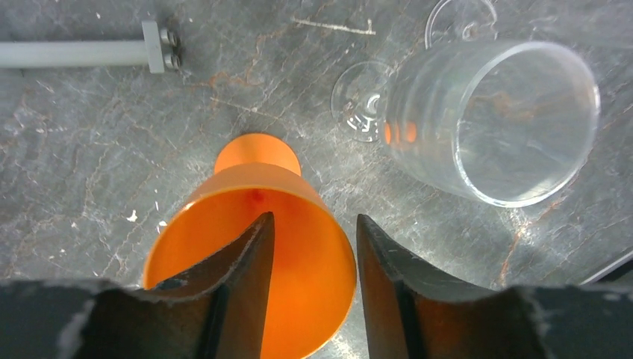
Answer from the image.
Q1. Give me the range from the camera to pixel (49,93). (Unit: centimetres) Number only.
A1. 23.5

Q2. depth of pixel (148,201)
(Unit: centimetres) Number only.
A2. 27.0

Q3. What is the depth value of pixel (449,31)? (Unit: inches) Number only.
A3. 10.8

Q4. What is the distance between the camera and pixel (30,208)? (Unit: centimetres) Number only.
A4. 25.6

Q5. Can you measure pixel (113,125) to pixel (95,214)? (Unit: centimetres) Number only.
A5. 7.8

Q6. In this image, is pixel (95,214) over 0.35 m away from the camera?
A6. no

